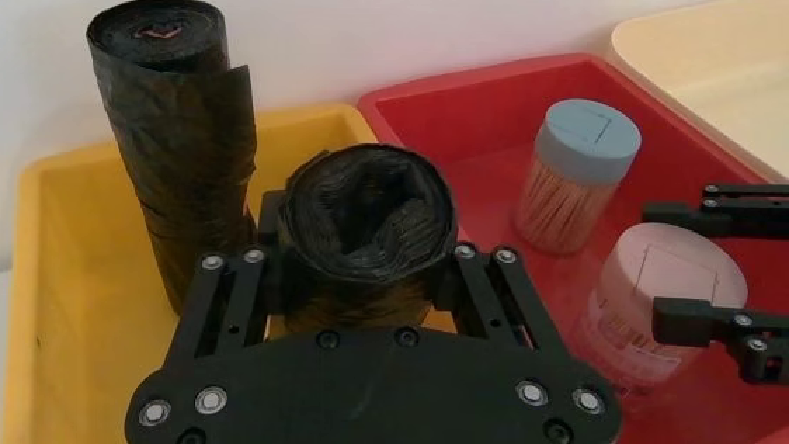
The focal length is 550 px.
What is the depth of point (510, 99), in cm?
37.8
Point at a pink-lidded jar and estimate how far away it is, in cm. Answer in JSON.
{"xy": [656, 260], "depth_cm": 23.1}
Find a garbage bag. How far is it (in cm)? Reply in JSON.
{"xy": [178, 108], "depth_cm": 19.1}
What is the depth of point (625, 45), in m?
0.406
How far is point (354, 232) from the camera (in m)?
0.152
